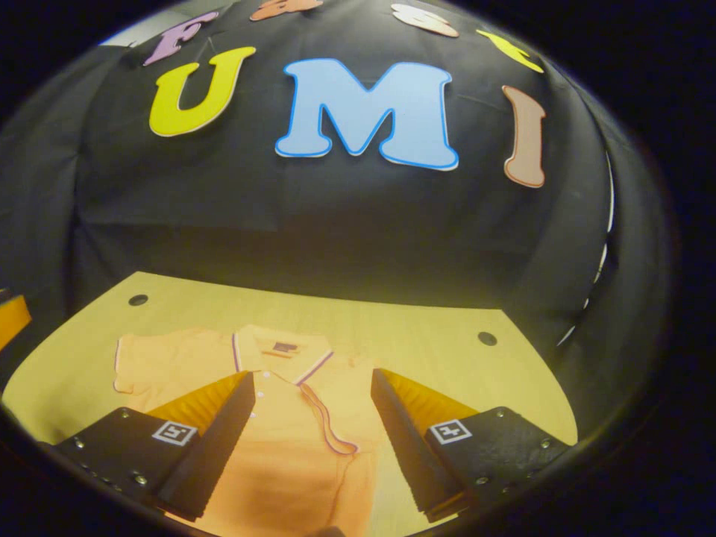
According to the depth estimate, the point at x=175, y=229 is 0.428m from the camera.
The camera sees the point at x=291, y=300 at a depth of 0.486m.
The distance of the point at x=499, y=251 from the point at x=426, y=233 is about 0.202m.
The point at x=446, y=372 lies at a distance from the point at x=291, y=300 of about 0.347m.
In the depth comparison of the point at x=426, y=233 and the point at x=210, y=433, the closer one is the point at x=210, y=433.
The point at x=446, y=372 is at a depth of 0.351m.
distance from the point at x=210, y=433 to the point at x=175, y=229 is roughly 0.550m
